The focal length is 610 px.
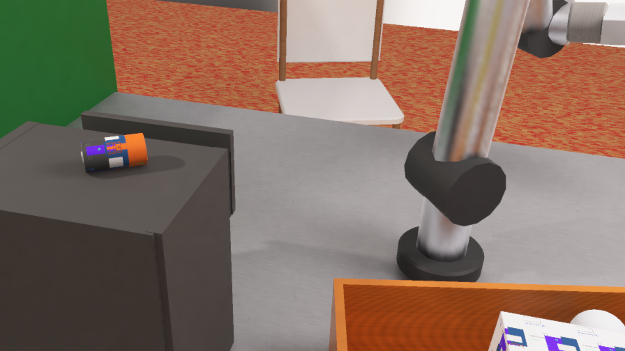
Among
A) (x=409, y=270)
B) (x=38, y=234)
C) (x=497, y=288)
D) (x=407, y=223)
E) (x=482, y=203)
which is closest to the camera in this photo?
(x=38, y=234)

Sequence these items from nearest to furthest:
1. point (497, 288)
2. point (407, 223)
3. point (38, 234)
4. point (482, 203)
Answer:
point (38, 234)
point (497, 288)
point (482, 203)
point (407, 223)

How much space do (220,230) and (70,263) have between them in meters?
0.174

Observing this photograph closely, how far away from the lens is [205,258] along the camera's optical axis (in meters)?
0.655

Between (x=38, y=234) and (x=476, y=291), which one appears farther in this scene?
(x=476, y=291)

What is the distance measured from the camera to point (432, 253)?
93.4 cm

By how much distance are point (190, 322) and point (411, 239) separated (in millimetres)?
453

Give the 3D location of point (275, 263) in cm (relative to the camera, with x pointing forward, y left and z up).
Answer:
(97.2, 5.8, -14.1)

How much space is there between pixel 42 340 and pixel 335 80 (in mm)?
1985

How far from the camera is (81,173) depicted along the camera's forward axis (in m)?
0.617

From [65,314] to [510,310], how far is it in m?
0.524

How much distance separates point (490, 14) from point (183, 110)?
0.902 m

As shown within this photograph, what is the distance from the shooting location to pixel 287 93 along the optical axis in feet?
7.717

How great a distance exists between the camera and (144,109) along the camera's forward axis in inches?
58.11

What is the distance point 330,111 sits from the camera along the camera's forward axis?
7.288ft

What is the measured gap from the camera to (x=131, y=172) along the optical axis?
62.3 cm

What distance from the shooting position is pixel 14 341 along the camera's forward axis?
2.105ft

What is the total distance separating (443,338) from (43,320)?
1.580 ft

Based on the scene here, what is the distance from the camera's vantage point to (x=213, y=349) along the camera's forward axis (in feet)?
2.396

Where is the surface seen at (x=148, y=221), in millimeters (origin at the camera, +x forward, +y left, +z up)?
(548, 147, -41)

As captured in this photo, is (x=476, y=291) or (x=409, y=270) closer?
(x=476, y=291)

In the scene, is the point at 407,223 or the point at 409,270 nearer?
the point at 409,270

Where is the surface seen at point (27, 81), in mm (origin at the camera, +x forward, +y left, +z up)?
(1228, 575, 189)
